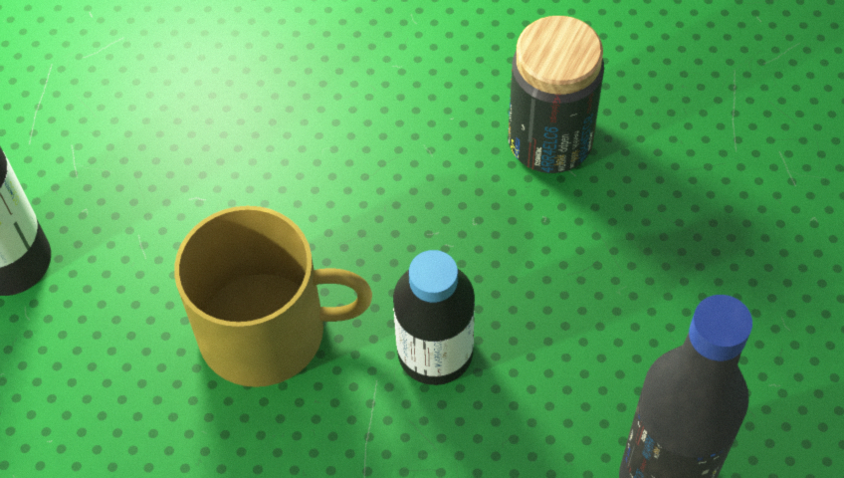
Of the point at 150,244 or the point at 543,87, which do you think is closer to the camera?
the point at 543,87

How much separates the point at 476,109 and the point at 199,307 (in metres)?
0.264

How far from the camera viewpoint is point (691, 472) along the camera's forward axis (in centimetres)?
83.0

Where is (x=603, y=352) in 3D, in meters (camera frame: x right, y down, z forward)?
(0.125, 0.078, 0.971)

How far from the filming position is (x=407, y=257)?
101.1 centimetres

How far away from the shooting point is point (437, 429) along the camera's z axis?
0.944 metres

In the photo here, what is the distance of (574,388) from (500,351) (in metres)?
0.058

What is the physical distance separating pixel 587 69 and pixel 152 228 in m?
0.335

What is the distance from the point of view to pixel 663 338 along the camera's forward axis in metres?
0.975

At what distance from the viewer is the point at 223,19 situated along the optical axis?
3.684 ft

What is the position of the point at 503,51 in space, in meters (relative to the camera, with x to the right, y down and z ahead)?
(0.063, -0.147, 1.102)

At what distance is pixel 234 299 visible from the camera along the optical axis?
992mm

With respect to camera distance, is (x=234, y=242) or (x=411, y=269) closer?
(x=411, y=269)

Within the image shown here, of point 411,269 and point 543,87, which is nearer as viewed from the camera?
point 411,269

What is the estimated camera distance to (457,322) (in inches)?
35.14

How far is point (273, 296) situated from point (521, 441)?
20.3 centimetres

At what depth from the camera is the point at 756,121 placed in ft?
3.490
